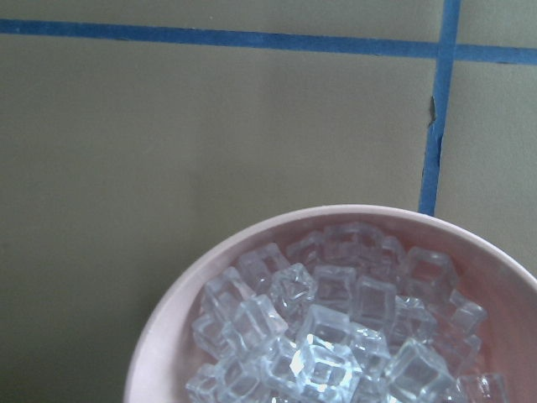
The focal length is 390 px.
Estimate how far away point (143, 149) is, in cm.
26.8
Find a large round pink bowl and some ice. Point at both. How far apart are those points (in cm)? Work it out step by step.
Large round pink bowl: at (166, 357), depth ≈ 20.2 cm
Ice: at (373, 301), depth ≈ 20.7 cm
Offset across the image ≈ 11.3 cm
Depth offset = 20.7 - 20.2 = 0.5 cm
Straight-line distance = √(offset across the image² + depth offset²) = √(11.3² + 0.5²) = 11.3 cm
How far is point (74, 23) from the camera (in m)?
0.268
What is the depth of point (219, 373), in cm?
21.0
